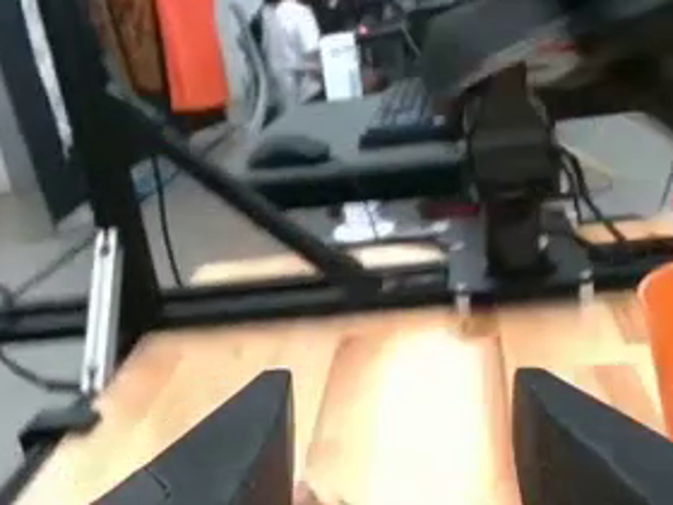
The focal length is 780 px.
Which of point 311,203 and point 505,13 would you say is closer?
point 505,13

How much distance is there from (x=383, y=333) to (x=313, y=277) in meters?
0.116

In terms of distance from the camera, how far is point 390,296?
70.9 cm

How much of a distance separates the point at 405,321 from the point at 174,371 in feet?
0.671

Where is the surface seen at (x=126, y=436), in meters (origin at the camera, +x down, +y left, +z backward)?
(0.136, 0.156, -0.573)

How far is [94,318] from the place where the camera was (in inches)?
26.82

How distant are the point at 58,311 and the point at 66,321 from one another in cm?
2.5

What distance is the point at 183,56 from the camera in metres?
4.668

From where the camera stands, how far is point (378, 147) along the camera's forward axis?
104.5 cm

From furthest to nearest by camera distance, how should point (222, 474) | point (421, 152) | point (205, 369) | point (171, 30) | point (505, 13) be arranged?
point (171, 30) → point (421, 152) → point (205, 369) → point (505, 13) → point (222, 474)

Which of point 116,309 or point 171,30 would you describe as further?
point 171,30

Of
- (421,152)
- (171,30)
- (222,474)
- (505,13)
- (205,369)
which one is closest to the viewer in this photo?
(222,474)

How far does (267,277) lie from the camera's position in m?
0.779

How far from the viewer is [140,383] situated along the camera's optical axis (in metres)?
0.651

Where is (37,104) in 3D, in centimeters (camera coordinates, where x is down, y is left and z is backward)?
(-76.8, 155.5, -403.4)

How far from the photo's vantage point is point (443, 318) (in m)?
0.681

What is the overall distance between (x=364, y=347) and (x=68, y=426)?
0.791 ft

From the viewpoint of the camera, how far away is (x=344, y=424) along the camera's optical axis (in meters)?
0.542

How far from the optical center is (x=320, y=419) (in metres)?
0.554

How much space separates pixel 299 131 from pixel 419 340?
591mm

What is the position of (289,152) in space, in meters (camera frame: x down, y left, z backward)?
(-0.137, 0.065, -1.069)

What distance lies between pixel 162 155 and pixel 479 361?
0.336m

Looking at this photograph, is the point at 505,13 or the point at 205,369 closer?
the point at 505,13
